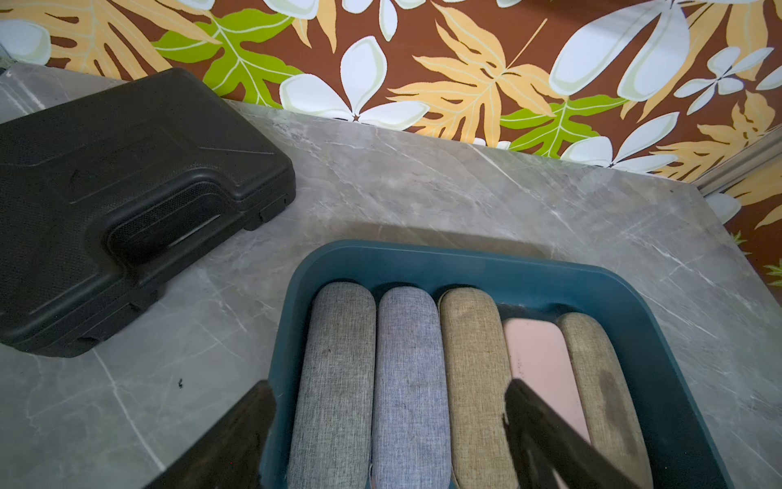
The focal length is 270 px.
Input: Work out how far the teal tub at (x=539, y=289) is from the camera's viewpoint.
Output: 308 mm
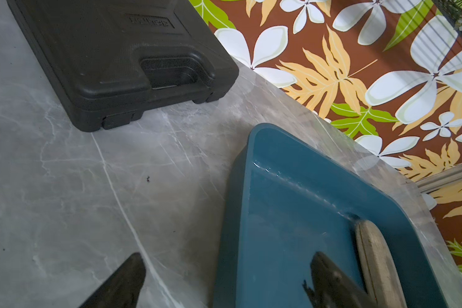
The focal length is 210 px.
Input: Work out how far the large black moulded case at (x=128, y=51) is from the camera's viewpoint.
Output: 219 mm
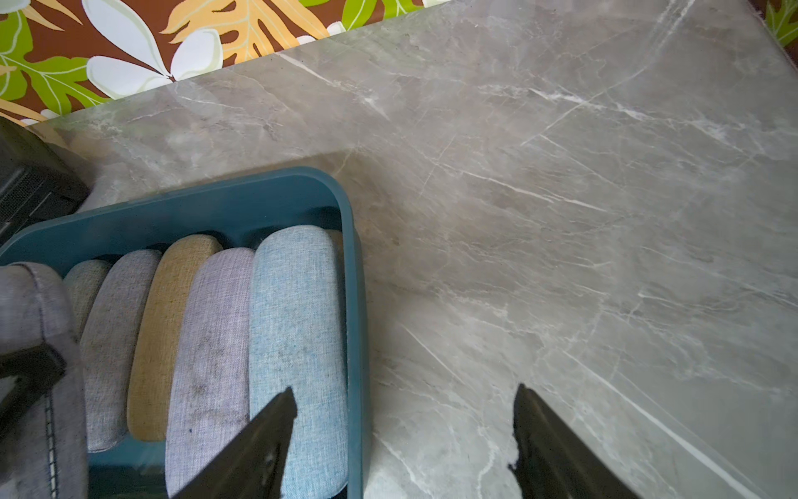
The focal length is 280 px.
Input: Work out how far the dark teal storage box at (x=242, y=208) is from the camera's viewpoint.
Output: 248 mm
